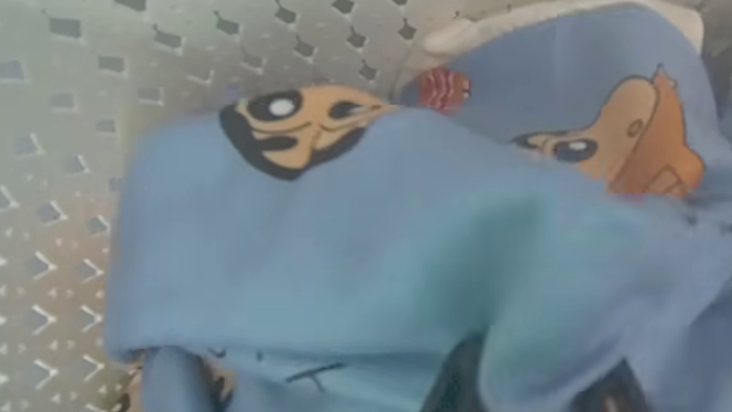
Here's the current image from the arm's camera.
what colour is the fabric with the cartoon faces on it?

it's blue.

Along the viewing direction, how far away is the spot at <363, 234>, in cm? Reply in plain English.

The spot at <363, 234> sits 9.8 centimetres from the camera.

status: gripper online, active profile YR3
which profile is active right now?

YR3

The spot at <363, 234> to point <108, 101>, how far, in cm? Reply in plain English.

The actual distance between the spot at <363, 234> and point <108, 101> is close to 9.0 centimetres.

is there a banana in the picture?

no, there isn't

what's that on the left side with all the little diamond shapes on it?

a pale, patterned surface with small holes or bumps

